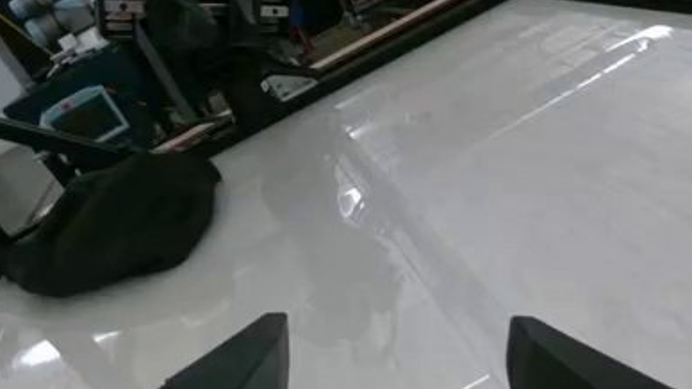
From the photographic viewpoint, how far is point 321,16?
10.978 ft

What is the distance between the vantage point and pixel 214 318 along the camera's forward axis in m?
0.40

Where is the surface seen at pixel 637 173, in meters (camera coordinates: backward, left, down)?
(-0.330, -0.167, -0.012)

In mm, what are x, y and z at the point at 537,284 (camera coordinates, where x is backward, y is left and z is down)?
(-291, -97, 46)

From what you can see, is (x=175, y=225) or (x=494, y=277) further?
(x=175, y=225)

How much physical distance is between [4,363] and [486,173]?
0.42 meters

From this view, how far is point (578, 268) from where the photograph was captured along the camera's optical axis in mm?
287

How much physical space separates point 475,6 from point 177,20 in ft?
1.28

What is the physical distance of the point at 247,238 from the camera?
18.89 inches

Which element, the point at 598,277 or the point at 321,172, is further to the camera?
the point at 321,172

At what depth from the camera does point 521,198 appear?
1.179 feet

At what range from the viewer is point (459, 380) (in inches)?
10.22

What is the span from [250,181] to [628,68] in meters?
0.35

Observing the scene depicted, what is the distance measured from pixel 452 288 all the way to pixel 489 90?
260 mm

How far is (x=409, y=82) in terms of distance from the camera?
635mm

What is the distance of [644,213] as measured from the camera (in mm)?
300

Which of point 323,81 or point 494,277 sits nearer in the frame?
point 494,277
